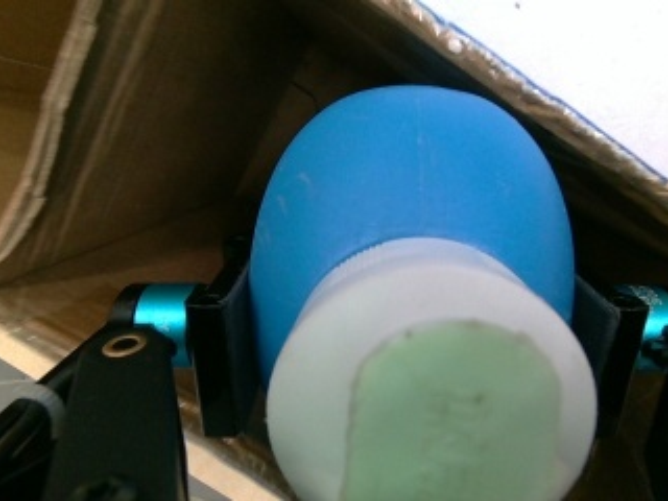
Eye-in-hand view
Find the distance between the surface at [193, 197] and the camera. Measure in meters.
roughly 0.206 m
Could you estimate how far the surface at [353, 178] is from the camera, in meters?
roughly 0.081 m
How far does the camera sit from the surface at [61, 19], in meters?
roughly 0.205 m
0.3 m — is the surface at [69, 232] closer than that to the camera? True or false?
true
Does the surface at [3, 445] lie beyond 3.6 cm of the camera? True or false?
true
